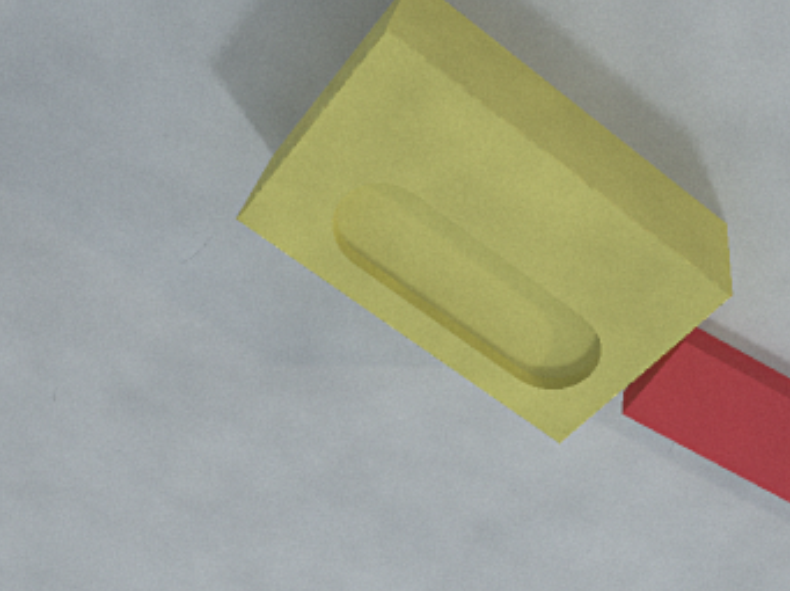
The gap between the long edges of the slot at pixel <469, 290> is 2.8 cm.
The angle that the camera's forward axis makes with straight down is 36 degrees.
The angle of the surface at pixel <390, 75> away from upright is 90 degrees.
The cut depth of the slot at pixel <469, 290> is 0.5 cm.
